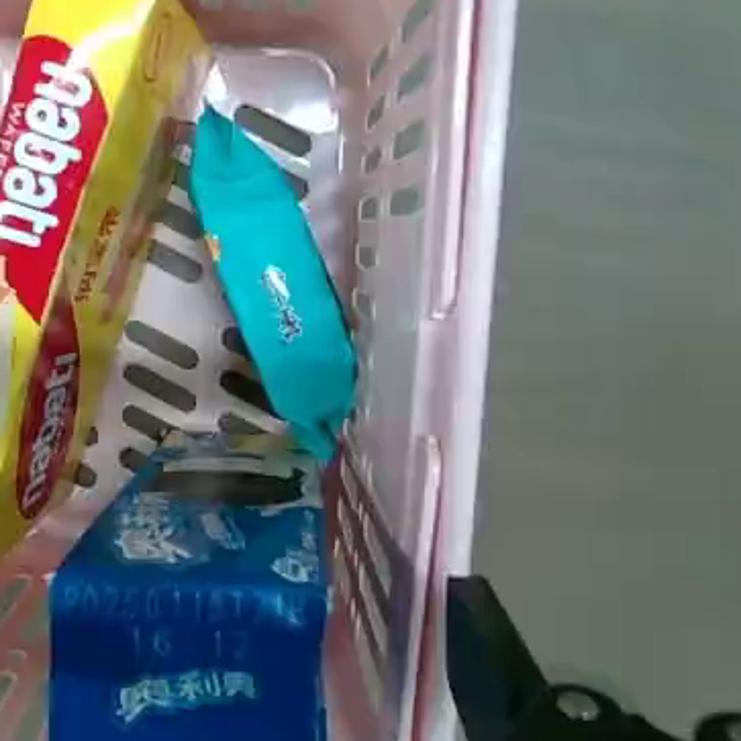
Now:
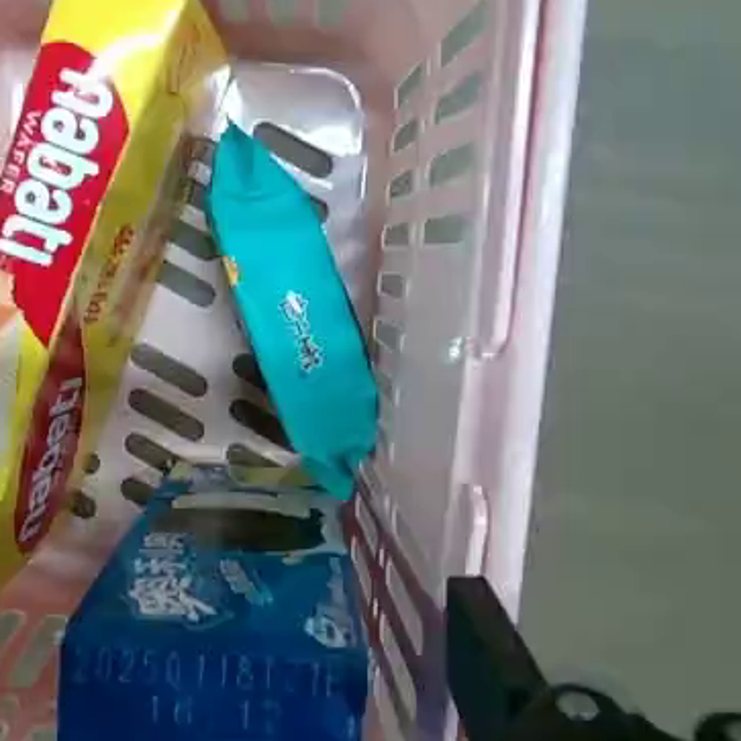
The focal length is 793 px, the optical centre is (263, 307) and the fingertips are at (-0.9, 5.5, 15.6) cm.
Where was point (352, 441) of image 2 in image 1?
[332, 406]
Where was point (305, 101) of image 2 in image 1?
[282, 82]
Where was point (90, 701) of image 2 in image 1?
[79, 633]
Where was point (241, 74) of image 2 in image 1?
[220, 58]
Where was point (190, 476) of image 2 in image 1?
[182, 444]
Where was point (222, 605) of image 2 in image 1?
[199, 550]
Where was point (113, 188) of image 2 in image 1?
[95, 173]
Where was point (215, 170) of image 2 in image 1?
[195, 152]
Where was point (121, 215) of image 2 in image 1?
[105, 198]
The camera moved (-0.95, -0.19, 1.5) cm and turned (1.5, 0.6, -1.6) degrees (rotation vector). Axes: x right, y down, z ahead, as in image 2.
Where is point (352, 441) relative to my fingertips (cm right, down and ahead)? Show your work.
Same point in image 1: (332, 406)
Lens distortion: small
Without the rotation = (332, 406) rotated by (-1.5, -0.6, 1.6) degrees = (321, 429)
Parallax in x = 321 - 352 = -31 px
Pixels from centre = 321 - 263 = 58 px
Depth = (focal length * move right - pixels from centre * move ahead) / parallax = (793 * (-0.95) - 58 * 1.5) / (-31) = (-753.35 - 87) / (-31) = -840.35 / (-31) = 27.1 cm
Right of the camera = (x - centre x) * depth / focal length = (352 - 263) * 27.1 / 793 = 3.0 cm
Down from the camera = (y - centre y) * depth / focal length = (441 - 307) * 27.1 / 793 = 4.6 cm
From the fingertips = (right, down, depth) - fingertips = (3.0, 4.6, 27.1) - (-0.9, 5.5, 15.6) = (3.9, -0.9, 11.5) cm
Between the fingers? no
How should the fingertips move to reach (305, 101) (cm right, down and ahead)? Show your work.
Same point in image 1: (282, 82)
Lens distortion: small
Without the rotation = (282, 82) rotated by (-1.5, -0.6, 1.6) degrees = (280, 105)
Parallax in x = 280 - 305 = -25 px
Pixels from centre = 280 - 263 = 17 px
Depth = (focal length * move right - pixels from centre * move ahead) / parallax = (793 * (-0.95) - 17 * 1.5) / (-25) = (-753.35 - 25.5) / (-25) = -778.85 / (-25) = 31.2 cm
Right of the camera = (x - centre x) * depth / focal length = (305 - 263) * 31.2 / 793 = 1.7 cm
Down from the camera = (y - centre y) * depth / focal length = (101 - 307) * 31.2 / 793 = -8.1 cm
From the fingertips = (right, down, depth) - fingertips = (1.7, -8.1, 31.2) - (-0.9, 5.5, 15.6) = (2.6, -13.6, 15.6) cm
Between the fingers? no
